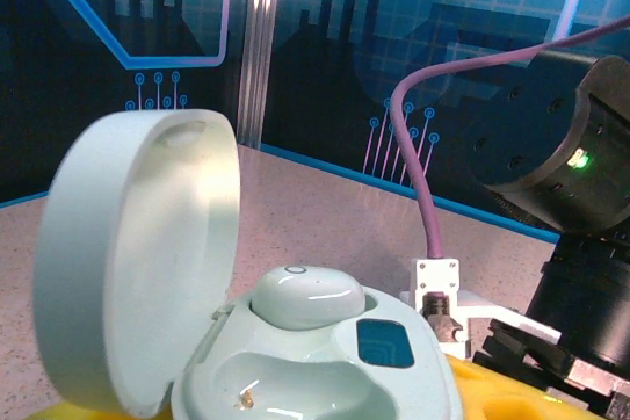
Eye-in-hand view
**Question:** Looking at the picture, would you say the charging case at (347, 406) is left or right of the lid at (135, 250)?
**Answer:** Right

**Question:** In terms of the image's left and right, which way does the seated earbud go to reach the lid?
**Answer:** Left

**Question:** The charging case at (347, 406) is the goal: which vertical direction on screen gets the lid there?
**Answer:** Down

